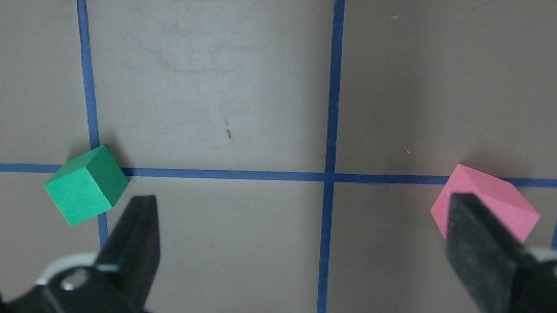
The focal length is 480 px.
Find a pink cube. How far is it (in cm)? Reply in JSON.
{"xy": [498, 198], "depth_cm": 43.0}
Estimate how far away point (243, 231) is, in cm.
51.3
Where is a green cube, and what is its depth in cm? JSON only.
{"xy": [85, 184], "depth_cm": 44.5}
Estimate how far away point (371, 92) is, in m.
0.46
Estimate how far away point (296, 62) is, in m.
0.46
